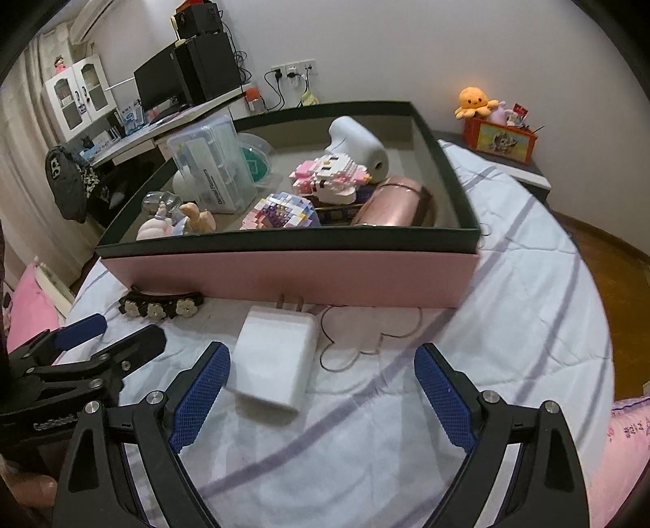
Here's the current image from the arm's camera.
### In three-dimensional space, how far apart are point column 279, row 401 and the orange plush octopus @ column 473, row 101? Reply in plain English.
1168 mm or so.

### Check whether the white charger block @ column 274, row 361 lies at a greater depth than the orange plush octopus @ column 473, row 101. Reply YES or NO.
NO

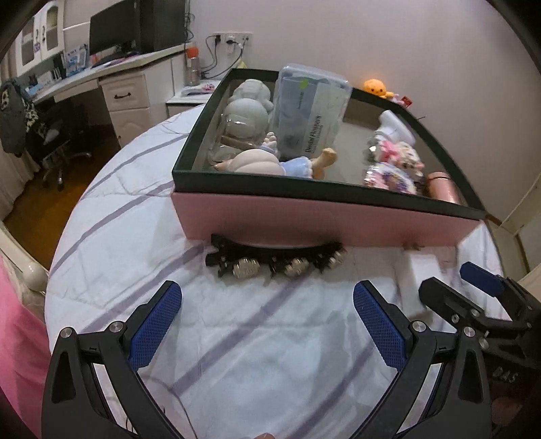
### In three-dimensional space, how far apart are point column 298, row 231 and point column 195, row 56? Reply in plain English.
1285 mm or so.

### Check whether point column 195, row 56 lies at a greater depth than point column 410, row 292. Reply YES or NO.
YES

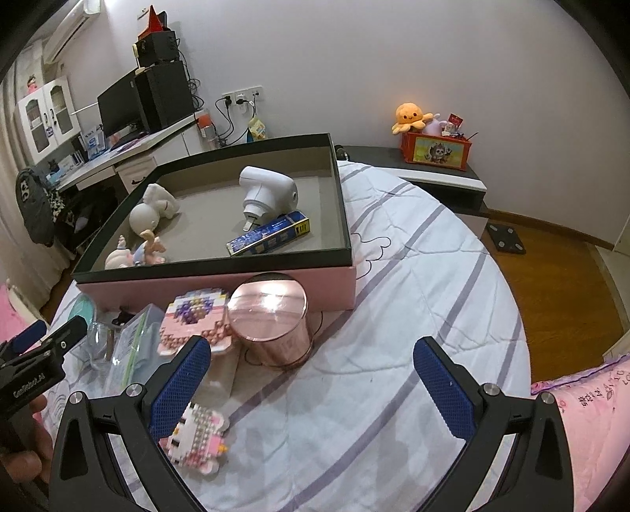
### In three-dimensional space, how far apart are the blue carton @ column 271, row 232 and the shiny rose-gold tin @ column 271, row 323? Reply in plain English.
112 mm or so.

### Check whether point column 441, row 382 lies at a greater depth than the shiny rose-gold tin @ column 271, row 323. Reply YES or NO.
NO

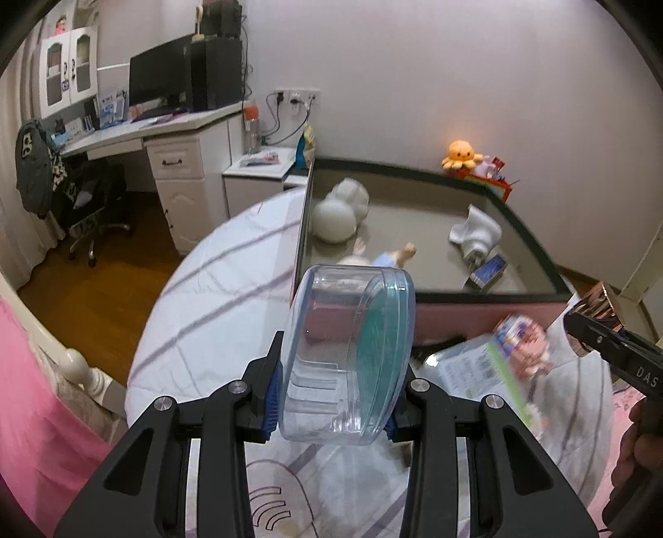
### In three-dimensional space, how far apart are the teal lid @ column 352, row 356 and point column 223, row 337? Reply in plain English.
133 mm or so.

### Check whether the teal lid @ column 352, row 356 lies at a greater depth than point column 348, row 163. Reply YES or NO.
NO

